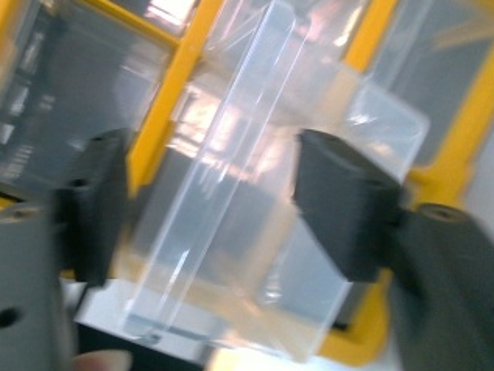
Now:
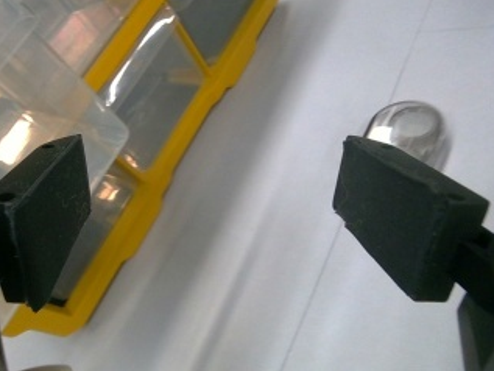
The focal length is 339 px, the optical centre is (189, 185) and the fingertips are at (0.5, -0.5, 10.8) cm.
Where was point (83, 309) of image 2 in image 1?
[373, 339]
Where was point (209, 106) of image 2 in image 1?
out of view
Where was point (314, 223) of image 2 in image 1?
out of view
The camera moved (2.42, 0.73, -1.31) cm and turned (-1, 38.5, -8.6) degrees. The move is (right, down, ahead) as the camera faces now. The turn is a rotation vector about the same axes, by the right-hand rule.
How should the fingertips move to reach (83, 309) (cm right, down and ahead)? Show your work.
In image 1: (373, 339)
Lens distortion: small, but the shift is too small to rely on once the turn is undone
Estimated depth ≈ 26.3 cm
Right of the camera = (x - centre x) * depth / focal length = (83 - 189) * 26.3 / 339 = -8.2 cm
Down from the camera = (y - centre y) * depth / focal length = (309 - 185) * 26.3 / 339 = 9.6 cm
Offset = (right, down, depth) - fingertips = (-8.2, 9.6, 26.3) - (0.5, -0.5, 10.8) = (-8.7, 10.1, 15.5) cm
Between the fingers? no
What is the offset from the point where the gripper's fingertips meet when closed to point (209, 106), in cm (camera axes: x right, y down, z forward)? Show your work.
In image 1: out of view, so can't triangulate
Estimated depth ≈ 32.2 cm
Right of the camera = (x - centre x) * depth / focal length = (209 - 189) * 32.2 / 339 = 1.9 cm
Down from the camera = (y - centre y) * depth / focal length = (106 - 185) * 32.2 / 339 = -7.5 cm
Offset = (right, down, depth) - fingertips = (1.9, -7.5, 32.2) - (0.5, -0.5, 10.8) = (1.4, -7.0, 21.4) cm
Between the fingers? no
